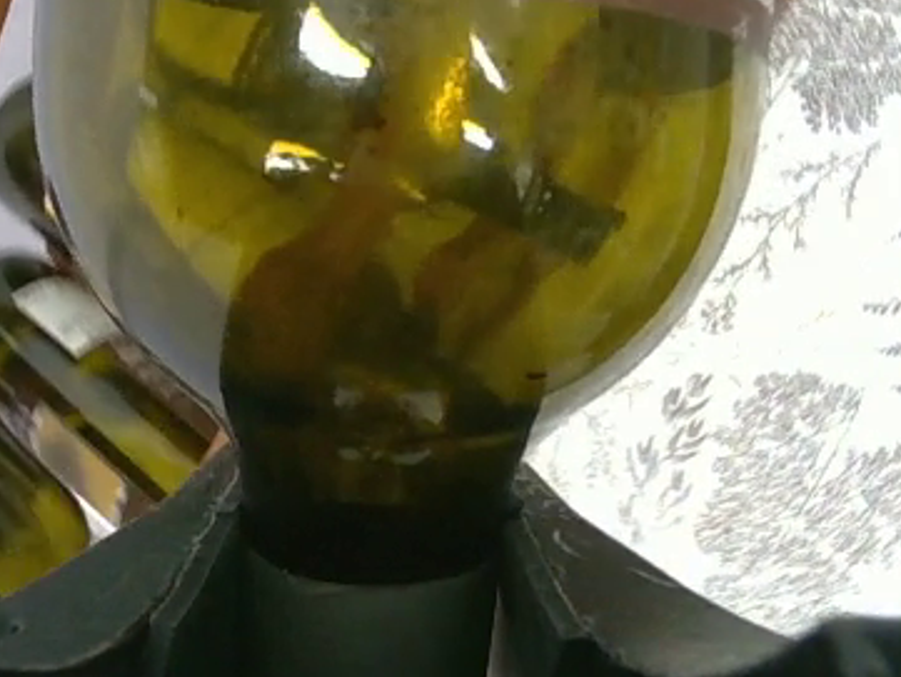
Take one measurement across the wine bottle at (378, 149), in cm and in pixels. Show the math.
Actual span ≈ 7.3 cm
Endpoints: (41, 149), (752, 149)
Apparent span = 752 − 41 = 711 px
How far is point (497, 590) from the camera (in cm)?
11.4
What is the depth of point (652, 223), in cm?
9.2
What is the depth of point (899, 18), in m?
0.411
